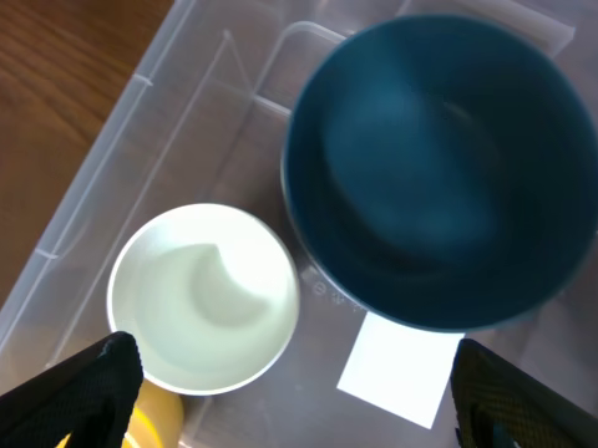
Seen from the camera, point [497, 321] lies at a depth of 20.4 centimeters.
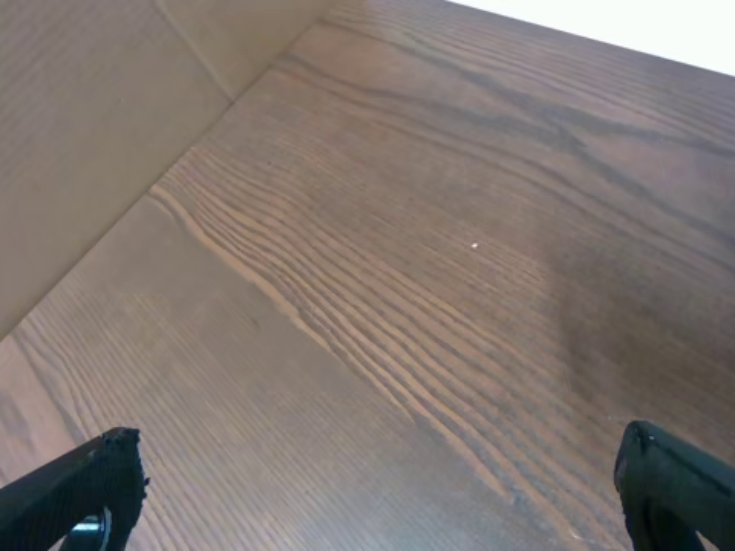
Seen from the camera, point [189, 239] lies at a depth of 47.3 centimeters.
